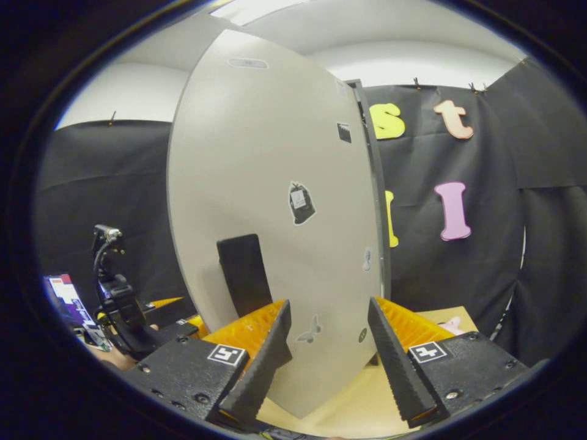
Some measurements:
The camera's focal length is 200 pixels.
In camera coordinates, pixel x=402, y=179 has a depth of 37.5 in.
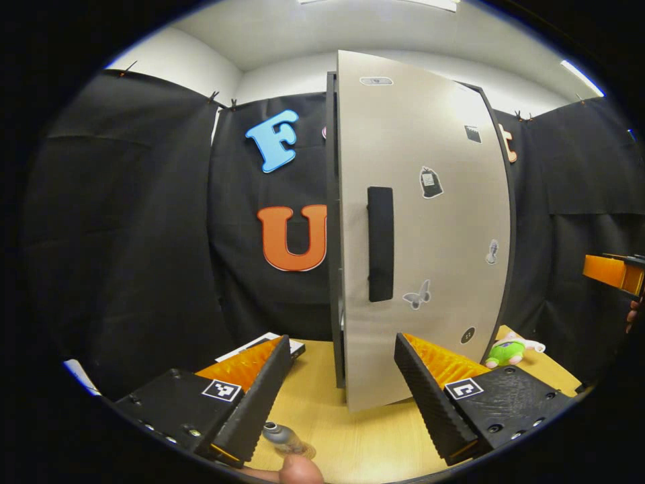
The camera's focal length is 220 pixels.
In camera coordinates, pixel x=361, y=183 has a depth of 11.0 in.
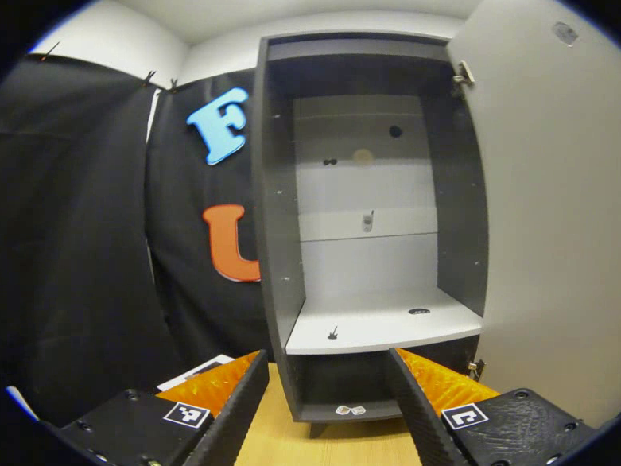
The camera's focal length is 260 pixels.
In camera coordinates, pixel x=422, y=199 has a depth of 23.0 in.
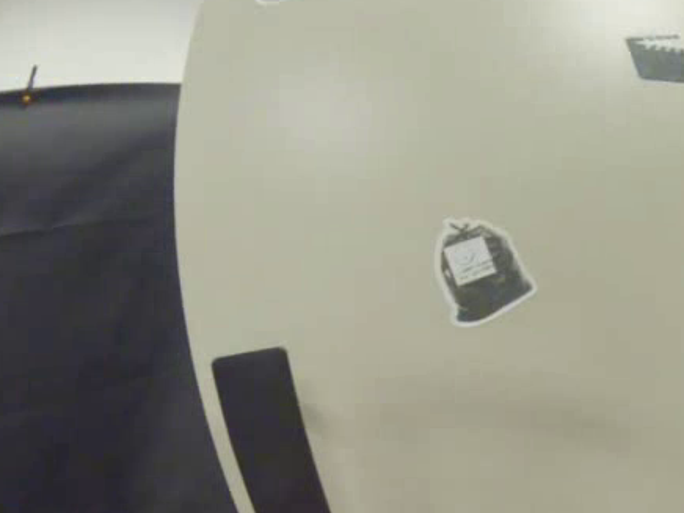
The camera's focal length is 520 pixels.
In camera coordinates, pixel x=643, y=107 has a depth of 11.6 in.
